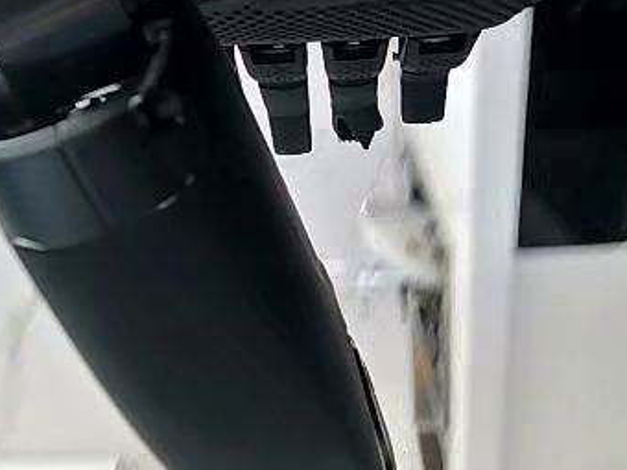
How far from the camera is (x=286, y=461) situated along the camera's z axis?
0.093 m

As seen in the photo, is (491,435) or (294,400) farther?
(491,435)

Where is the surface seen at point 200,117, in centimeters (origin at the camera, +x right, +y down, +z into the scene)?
(-1.4, -1.5, 6.7)

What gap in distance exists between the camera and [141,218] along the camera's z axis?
0.215 ft

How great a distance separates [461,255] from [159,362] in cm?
54.5

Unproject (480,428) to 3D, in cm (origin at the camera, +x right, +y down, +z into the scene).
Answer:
(18.8, 21.7, 67.6)

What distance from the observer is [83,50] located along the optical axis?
0.059m

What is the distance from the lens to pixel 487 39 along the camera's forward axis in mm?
453

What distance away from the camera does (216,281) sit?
7.3cm

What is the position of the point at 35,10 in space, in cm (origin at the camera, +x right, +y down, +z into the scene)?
(-3.0, -2.4, 5.6)

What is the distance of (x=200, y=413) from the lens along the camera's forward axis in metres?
0.082

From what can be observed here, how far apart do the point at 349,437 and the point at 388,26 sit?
2.70 inches

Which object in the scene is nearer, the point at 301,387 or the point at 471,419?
the point at 301,387

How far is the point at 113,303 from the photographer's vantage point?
0.070m

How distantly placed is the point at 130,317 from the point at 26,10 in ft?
0.126

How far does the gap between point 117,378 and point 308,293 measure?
29mm

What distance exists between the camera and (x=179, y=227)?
68 mm

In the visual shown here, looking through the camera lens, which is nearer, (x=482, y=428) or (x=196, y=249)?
(x=196, y=249)

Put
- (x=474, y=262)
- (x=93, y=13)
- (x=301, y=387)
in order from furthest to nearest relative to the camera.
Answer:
(x=474, y=262), (x=301, y=387), (x=93, y=13)

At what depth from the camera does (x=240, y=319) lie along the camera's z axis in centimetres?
7.6

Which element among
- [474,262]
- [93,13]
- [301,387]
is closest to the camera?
[93,13]

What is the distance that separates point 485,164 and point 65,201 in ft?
1.593
